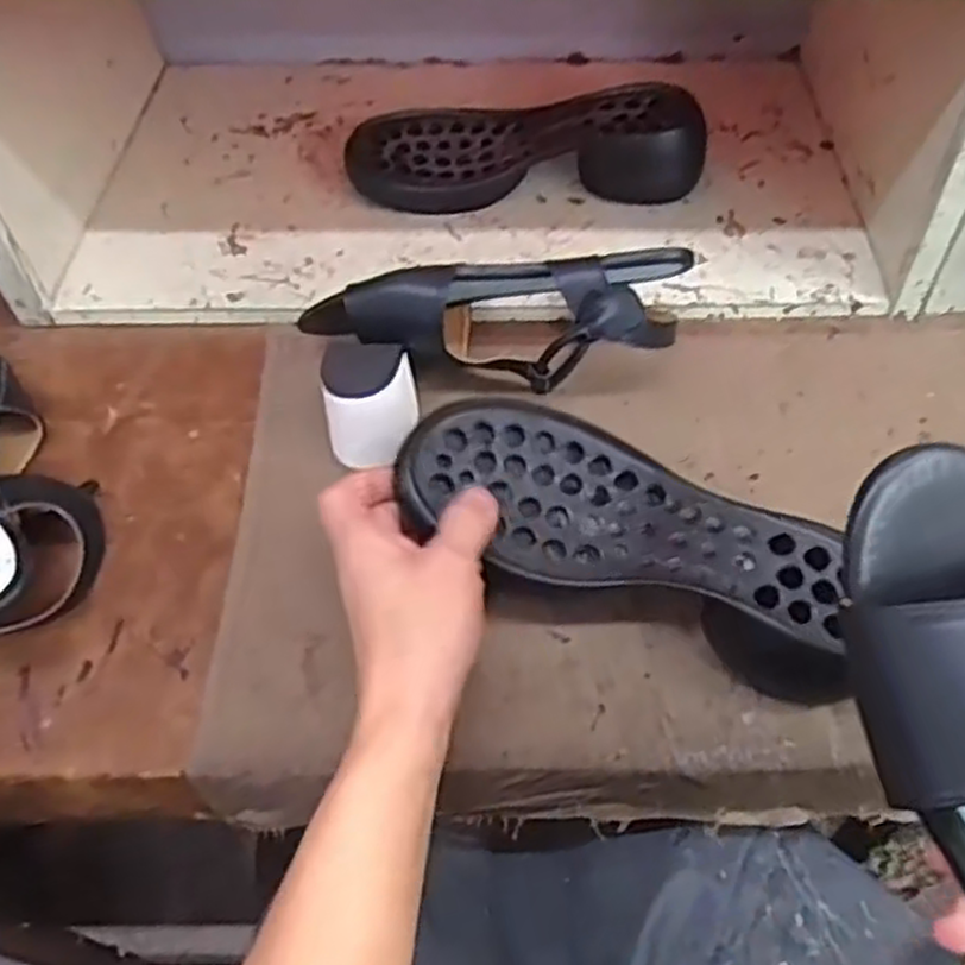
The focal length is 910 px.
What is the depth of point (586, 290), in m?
0.51
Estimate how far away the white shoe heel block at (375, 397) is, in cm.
52.8
